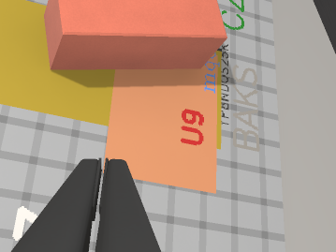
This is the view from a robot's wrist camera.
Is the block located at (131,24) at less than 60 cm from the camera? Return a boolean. true
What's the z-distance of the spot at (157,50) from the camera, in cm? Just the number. 25.7
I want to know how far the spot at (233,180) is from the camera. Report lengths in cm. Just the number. 26.9
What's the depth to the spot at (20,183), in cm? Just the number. 22.9
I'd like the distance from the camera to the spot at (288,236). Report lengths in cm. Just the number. 26.9
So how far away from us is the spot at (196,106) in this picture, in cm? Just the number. 27.8
